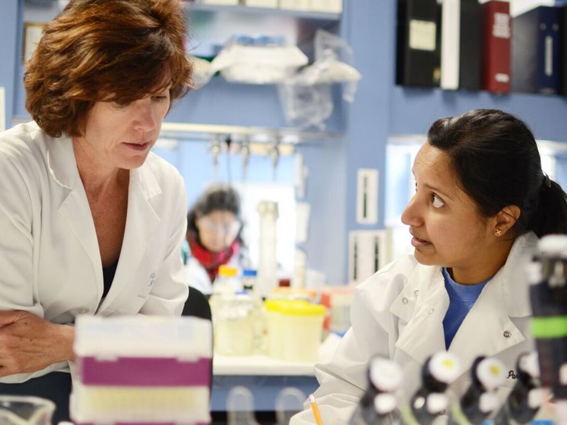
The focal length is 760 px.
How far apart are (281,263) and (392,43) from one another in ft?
3.55

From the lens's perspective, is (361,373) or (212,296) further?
(212,296)

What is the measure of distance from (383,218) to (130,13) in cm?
199

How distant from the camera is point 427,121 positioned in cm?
321

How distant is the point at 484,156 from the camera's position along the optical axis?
4.84 ft

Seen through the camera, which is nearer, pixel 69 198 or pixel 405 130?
pixel 69 198

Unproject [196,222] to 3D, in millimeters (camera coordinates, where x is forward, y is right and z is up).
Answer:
(3842, -443, -52)

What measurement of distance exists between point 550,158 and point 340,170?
1239 millimetres

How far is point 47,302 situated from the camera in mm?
1373

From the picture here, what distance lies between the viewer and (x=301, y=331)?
2453 mm

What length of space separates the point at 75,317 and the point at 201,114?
5.68 feet

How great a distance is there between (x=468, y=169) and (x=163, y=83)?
2.00 ft

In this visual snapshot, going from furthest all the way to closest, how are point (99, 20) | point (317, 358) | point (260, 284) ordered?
1. point (260, 284)
2. point (317, 358)
3. point (99, 20)

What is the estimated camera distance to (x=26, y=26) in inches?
118

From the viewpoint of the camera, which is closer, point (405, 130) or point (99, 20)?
point (99, 20)

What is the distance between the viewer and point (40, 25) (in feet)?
9.86

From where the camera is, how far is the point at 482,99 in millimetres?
3202

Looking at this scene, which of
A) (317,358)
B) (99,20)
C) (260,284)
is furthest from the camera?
(260,284)

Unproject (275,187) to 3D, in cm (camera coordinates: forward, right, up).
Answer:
(355, -4, 12)

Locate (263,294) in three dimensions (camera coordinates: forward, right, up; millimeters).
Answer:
(2950, -78, -319)

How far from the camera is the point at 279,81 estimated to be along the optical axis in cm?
303

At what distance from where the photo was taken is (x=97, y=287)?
1.38 m

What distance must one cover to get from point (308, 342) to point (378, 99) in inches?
45.6
